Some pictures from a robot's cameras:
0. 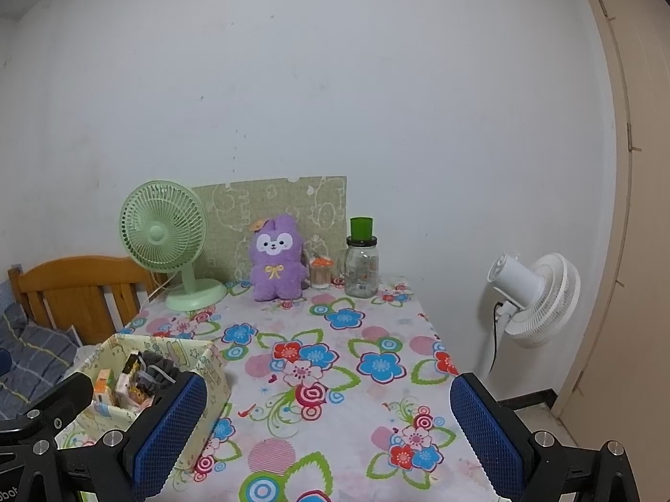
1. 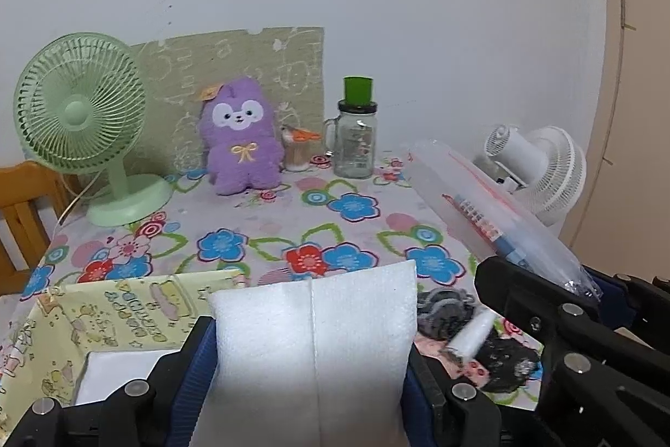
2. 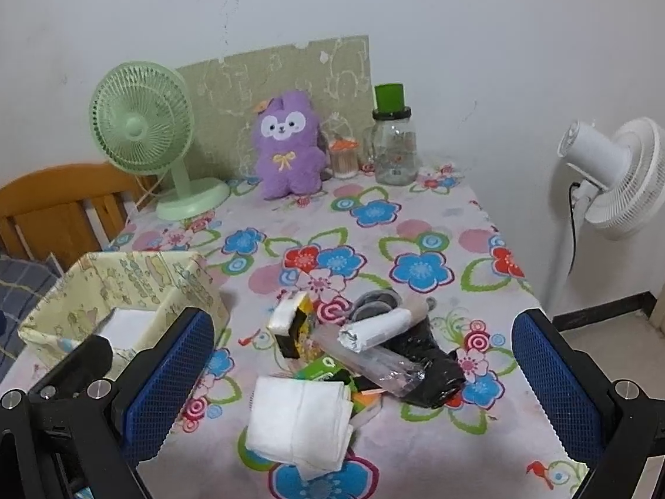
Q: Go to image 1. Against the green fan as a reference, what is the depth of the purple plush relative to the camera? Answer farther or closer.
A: farther
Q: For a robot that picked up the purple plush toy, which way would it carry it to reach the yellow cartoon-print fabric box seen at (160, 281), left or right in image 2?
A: left
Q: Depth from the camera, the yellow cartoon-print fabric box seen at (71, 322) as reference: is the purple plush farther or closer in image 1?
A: farther
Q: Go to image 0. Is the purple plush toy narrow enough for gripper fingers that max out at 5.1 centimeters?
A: no
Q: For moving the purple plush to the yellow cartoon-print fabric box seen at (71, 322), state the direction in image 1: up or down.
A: down
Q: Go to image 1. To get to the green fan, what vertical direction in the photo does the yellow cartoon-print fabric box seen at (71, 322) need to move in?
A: up
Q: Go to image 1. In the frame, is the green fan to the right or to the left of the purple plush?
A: left
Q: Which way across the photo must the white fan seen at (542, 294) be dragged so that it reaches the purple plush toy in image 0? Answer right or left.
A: left
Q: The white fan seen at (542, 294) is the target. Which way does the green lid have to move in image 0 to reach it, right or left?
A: right
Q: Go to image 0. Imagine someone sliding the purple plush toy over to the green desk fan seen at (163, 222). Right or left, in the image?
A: left
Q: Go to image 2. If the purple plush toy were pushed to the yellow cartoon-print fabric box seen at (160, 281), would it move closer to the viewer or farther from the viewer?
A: closer
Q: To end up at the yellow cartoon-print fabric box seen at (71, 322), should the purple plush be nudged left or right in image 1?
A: left
